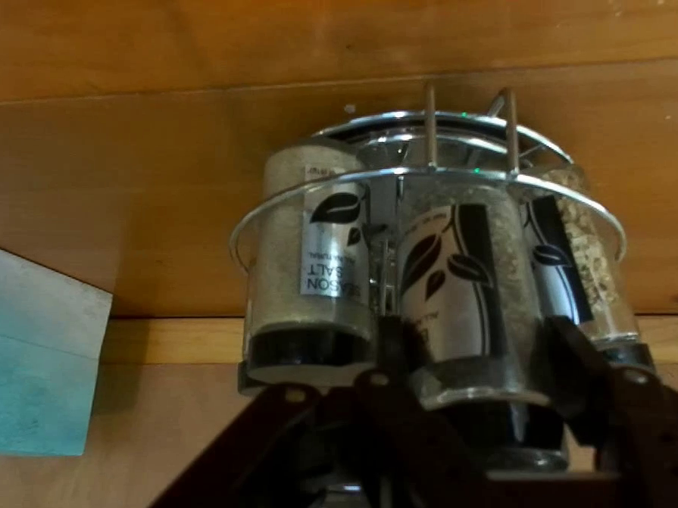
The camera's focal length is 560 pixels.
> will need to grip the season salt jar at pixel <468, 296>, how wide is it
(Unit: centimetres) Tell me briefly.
About 4.0 cm across.
